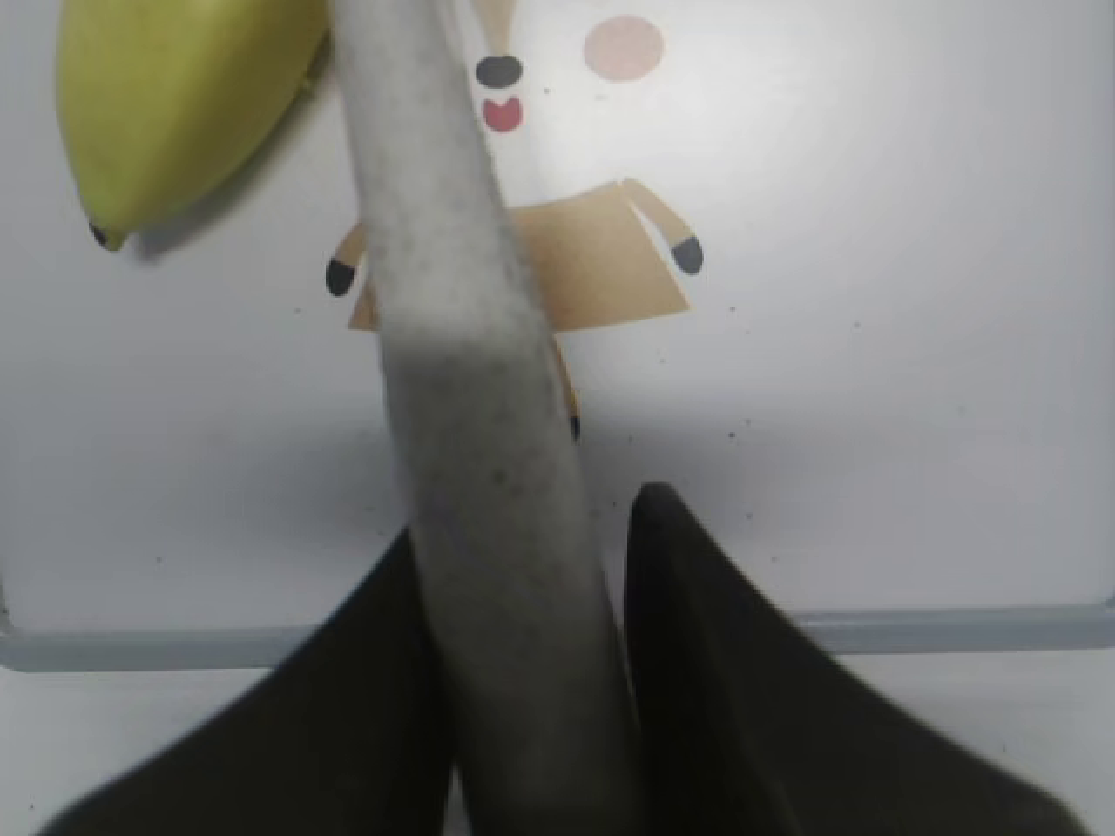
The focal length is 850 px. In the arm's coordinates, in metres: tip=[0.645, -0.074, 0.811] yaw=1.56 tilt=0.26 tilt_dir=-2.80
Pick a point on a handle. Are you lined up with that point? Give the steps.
Handle: pixel (450, 295)
Going straight down, the gripper lands at: (552, 565)
Offset right in the picture ~ -0.006 m
Offset up in the picture ~ 0.042 m
Picture right, in the arm's axes = (cos(yaw), sin(yaw)) = (cos(1.56), sin(1.56)) = (0.011, 1.000)
Picture up, in the arm's axes = (-sin(yaw), cos(yaw)) = (-1.000, 0.011)
Move = offset right * picture right + offset up * picture up = -0.006 * (0.011, 1.000) + 0.042 * (-1.000, 0.011) = (-0.042, -0.006) m
New position = tip + move = (0.645, -0.074) + (-0.042, -0.006) = (0.603, -0.080) m
Length of the move = sqrt((-0.042)**2 + (-0.006)**2) = 0.042 m
Lined up (within 0.02 m)? 0.042 >= 0.02, so no
